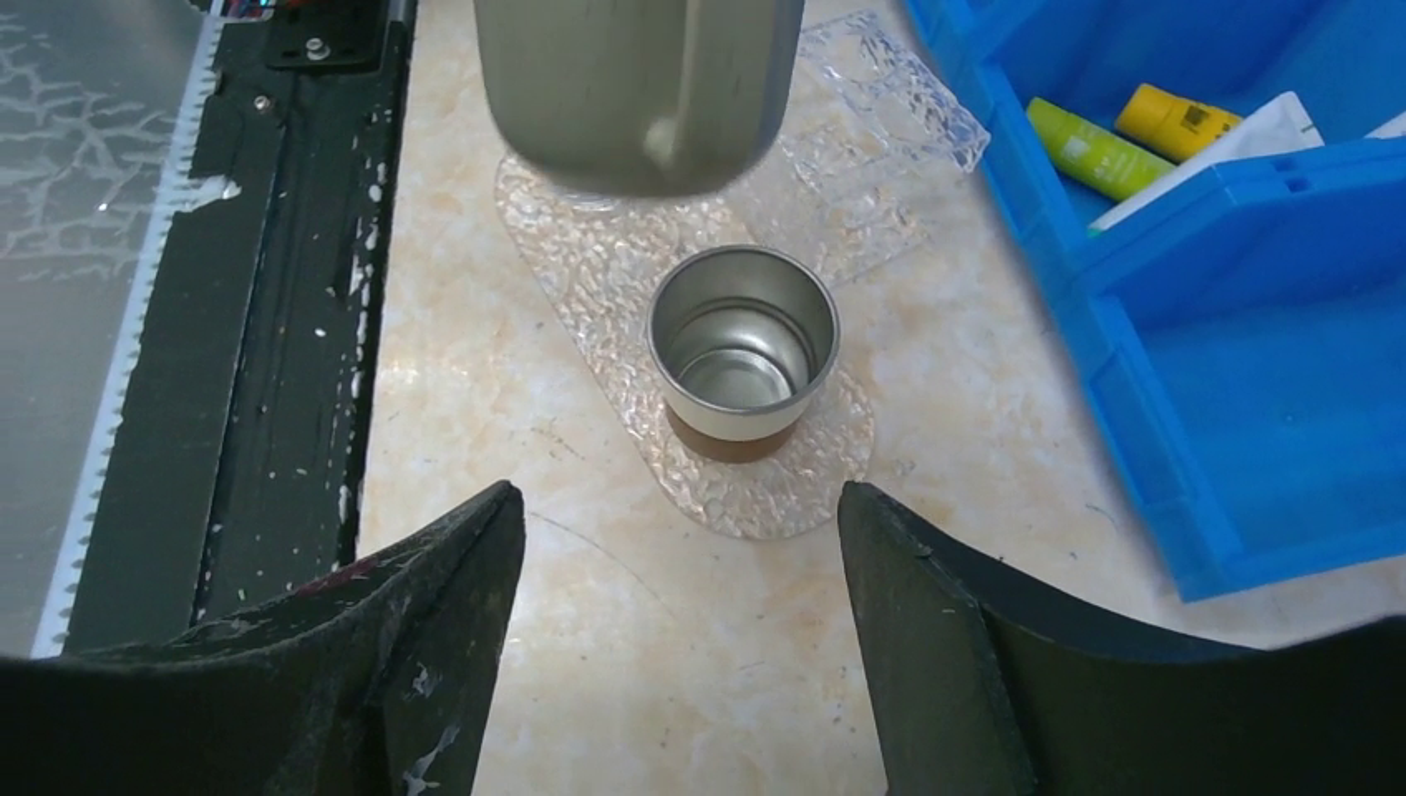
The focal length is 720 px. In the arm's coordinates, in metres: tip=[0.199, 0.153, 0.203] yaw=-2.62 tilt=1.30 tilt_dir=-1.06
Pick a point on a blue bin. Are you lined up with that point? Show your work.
Blue bin: pixel (1227, 305)
Where the gripper would land if it went straight down: (674, 628)
Gap right in the image ≈ 0.291 m
Gap up in the image ≈ 0.163 m
Image right, in the arm's axes = (cos(yaw), sin(yaw)) = (cos(-2.62), sin(-2.62)) = (-0.867, -0.498)
Image up, in the arm's axes = (-sin(yaw), cos(yaw)) = (0.498, -0.867)
Move = gap right * image right + gap up * image up = 0.291 * (-0.867, -0.498) + 0.163 * (0.498, -0.867) = (-0.171, -0.286) m
New position = tip + move = (0.199, 0.153) + (-0.171, -0.286) = (0.028, -0.133) m
Distance to move = sqrt((-0.171)^2 + (-0.286)^2) = 0.333 m
Lined up (within 0.02 m)? 0.333 >= 0.02, so no
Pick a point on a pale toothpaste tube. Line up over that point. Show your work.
Pale toothpaste tube: pixel (1275, 131)
Where the gripper would land if it went straight down: (674, 628)
Gap right in the image ≈ 0.325 m
Gap up in the image ≈ 0.256 m
Image right, in the arm's axes = (cos(yaw), sin(yaw)) = (cos(-2.62), sin(-2.62)) = (-0.867, -0.498)
Image up, in the arm's axes = (-sin(yaw), cos(yaw)) = (0.498, -0.867)
Move = gap right * image right + gap up * image up = 0.325 * (-0.867, -0.498) + 0.256 * (0.498, -0.867) = (-0.154, -0.384) m
New position = tip + move = (0.199, 0.153) + (-0.154, -0.384) = (0.045, -0.231) m
Distance to move = sqrt((-0.154)^2 + (-0.384)^2) = 0.414 m
Already lined up (within 0.02 m)? 0.414 >= 0.02, so no
